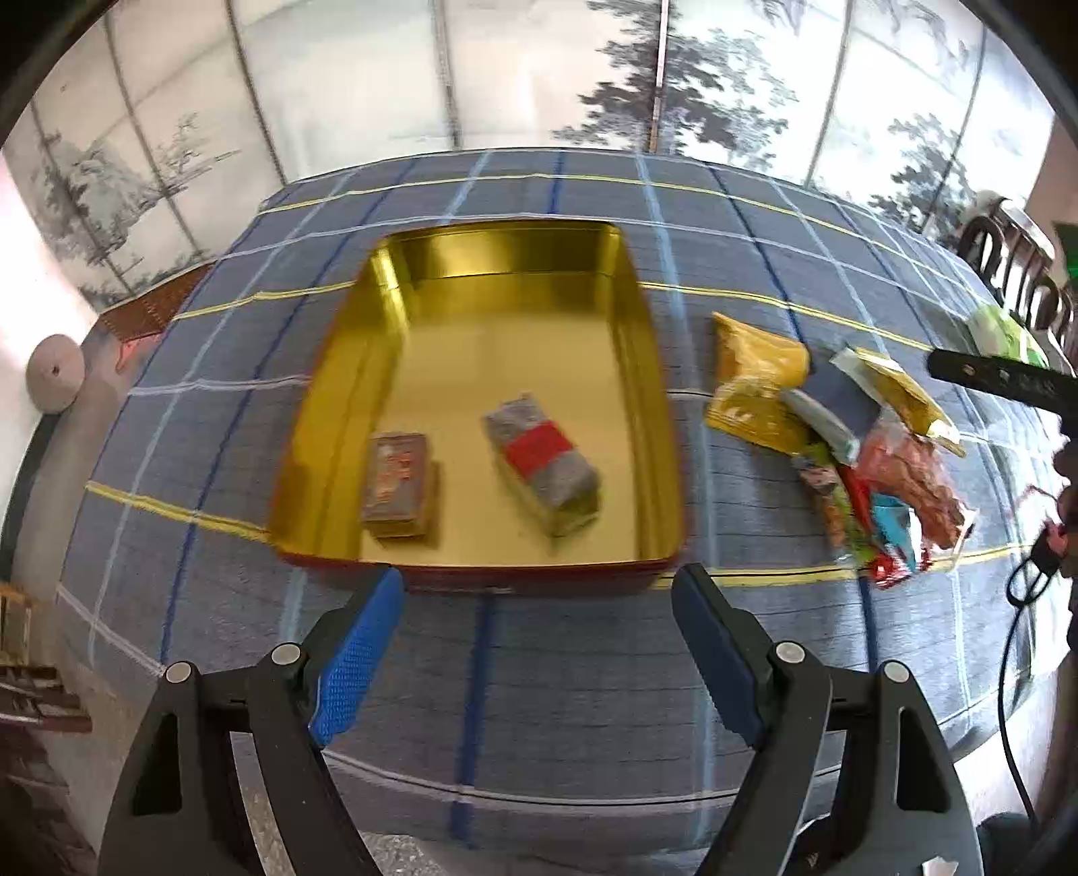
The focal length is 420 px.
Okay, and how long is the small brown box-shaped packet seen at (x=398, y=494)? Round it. 5 centimeters.
